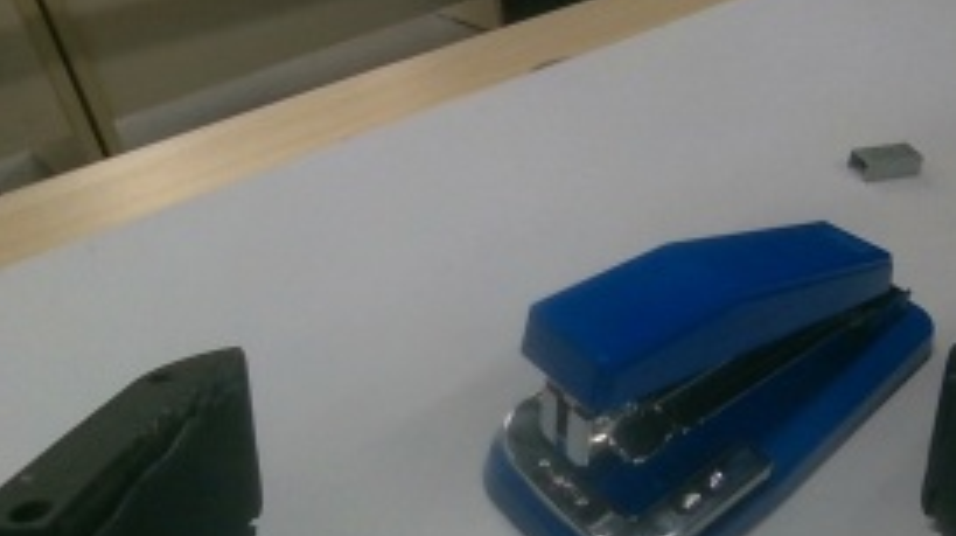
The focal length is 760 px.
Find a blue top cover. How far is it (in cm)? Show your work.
Pixel: (709, 296)
Opposite edges: (679, 242), (728, 354)
Size in the image = √((728 - 679)² + (354 - 242)²) = 122 px
Physical size ≈ 2.7 cm
Depth = focal length × physical size / size in the image = 760 × 2.7 / 122 = 16.8 cm
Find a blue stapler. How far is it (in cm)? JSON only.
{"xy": [719, 355], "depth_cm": 16.2}
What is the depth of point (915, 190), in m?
0.29
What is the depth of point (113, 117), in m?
1.29
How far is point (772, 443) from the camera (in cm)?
18.5
